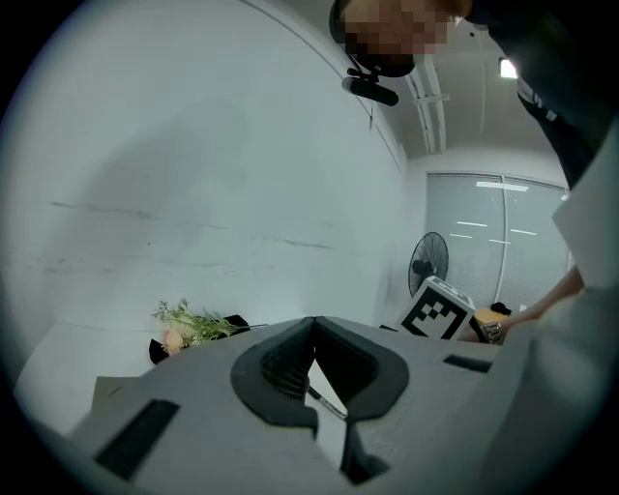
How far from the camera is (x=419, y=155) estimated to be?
1.821 metres

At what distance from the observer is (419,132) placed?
1.800m

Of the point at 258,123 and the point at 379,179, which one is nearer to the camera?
the point at 258,123

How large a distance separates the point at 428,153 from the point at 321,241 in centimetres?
252.1

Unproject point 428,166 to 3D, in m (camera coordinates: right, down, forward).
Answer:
(1.811, -1.210, 1.716)

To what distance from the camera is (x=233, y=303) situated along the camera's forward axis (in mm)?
427

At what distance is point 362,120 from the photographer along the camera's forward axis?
85.0 cm

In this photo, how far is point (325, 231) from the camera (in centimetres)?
70.4

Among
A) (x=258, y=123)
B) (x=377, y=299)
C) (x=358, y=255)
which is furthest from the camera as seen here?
(x=377, y=299)

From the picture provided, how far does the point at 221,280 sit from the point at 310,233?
0.399 meters

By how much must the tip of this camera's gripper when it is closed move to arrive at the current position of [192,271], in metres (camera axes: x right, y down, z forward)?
(-0.332, 0.018, 0.226)

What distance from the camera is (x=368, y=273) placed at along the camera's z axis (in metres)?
1.163

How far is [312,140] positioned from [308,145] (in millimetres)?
44

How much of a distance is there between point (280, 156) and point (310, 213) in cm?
26.1

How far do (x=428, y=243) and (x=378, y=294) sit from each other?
2.676 ft

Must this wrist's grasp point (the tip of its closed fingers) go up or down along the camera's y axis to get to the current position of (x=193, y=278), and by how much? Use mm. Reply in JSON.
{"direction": "down", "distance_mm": 40}

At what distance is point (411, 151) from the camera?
1.903m

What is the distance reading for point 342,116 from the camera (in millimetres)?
694

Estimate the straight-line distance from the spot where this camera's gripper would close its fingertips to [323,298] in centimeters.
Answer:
70.1

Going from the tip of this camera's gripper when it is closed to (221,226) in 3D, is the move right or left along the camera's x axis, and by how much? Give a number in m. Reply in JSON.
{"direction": "left", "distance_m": 0.266}

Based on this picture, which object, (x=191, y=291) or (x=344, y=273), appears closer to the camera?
(x=191, y=291)

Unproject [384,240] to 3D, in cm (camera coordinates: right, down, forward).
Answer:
(73.0, -5.2, 135.8)

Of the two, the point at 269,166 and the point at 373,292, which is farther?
the point at 373,292

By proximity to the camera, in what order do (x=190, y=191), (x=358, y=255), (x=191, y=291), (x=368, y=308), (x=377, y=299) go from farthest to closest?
(x=377, y=299) > (x=368, y=308) > (x=358, y=255) > (x=191, y=291) > (x=190, y=191)

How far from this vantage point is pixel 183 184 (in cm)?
29.1

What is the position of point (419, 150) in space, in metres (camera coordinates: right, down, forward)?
(1.782, -1.567, 1.817)

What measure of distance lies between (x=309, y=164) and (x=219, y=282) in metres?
0.567
